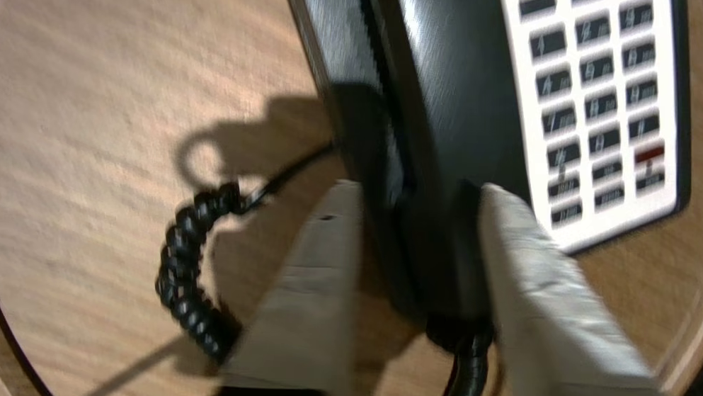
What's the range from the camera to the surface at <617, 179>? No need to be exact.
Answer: approximately 18 cm
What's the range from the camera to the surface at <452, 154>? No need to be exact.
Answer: approximately 16 cm
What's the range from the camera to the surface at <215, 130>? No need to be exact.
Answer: approximately 20 cm
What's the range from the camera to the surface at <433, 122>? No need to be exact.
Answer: approximately 15 cm
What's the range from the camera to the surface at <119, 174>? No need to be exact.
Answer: approximately 20 cm
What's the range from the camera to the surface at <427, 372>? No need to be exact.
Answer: approximately 23 cm
